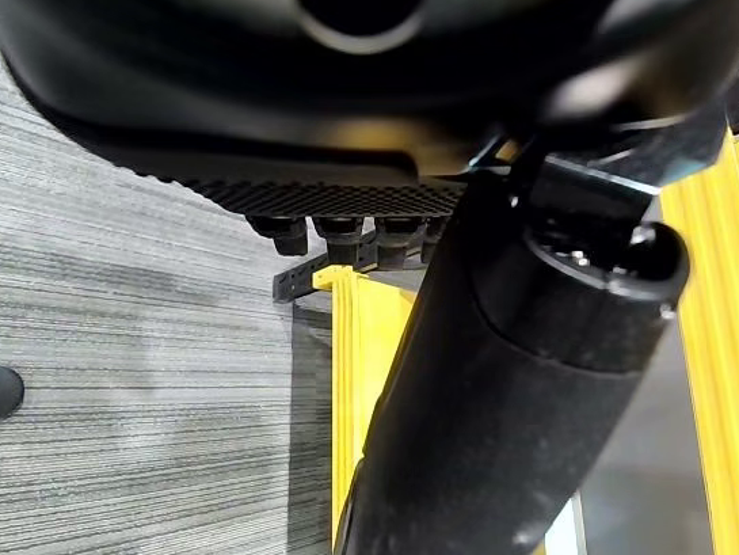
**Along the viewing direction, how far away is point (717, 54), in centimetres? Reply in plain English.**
Seen from the camera, point (717, 54) lies at a depth of 4.9 centimetres.

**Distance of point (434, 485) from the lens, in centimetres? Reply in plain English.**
Point (434, 485) sits 7.0 centimetres from the camera.

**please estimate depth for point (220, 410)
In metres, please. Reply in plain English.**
The distance between the lens and point (220, 410) is 0.607 metres.

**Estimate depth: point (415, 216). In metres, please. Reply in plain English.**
The distance between the lens and point (415, 216) is 0.090 metres.

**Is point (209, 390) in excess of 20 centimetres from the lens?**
yes

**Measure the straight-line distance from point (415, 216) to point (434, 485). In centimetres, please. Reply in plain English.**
A string stretched from point (415, 216) to point (434, 485) would measure 5.3 centimetres.

